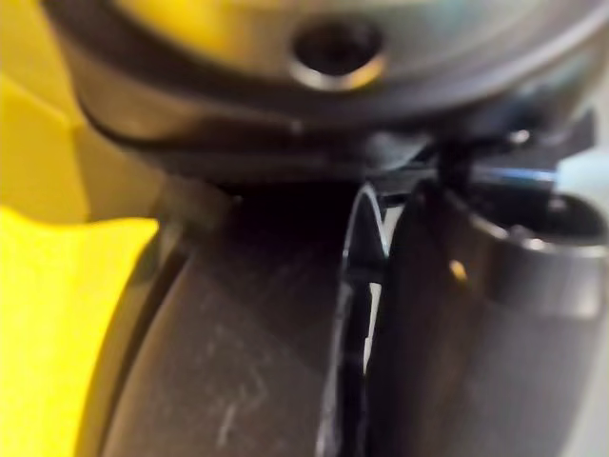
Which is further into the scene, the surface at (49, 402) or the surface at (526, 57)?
the surface at (49, 402)

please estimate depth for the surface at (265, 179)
7.1 centimetres

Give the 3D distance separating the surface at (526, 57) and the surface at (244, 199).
6.4 centimetres

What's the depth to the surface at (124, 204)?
8.1 centimetres

